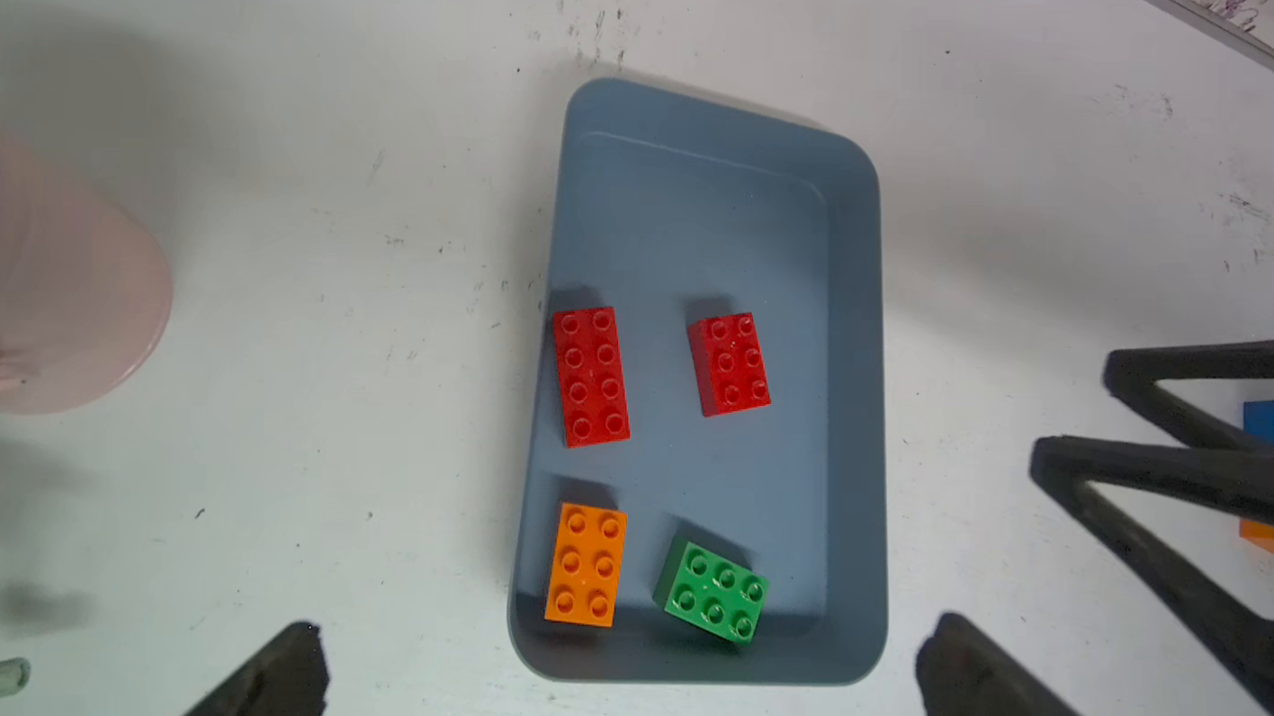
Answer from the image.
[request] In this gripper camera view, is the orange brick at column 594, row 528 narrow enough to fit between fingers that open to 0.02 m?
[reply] No
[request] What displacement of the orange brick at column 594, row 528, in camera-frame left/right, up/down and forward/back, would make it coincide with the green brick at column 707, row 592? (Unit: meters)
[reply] Right by 0.054 m, down by 0.032 m, forward by 0.009 m
